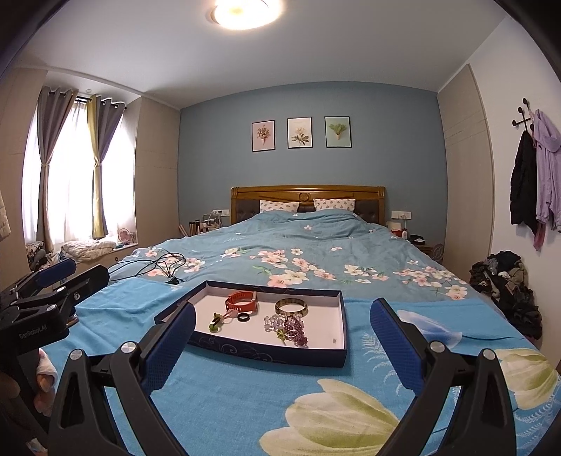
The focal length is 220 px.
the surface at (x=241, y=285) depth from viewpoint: 0.45 m
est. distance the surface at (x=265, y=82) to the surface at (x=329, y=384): 2.95 m
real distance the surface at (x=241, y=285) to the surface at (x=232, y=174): 2.43 m
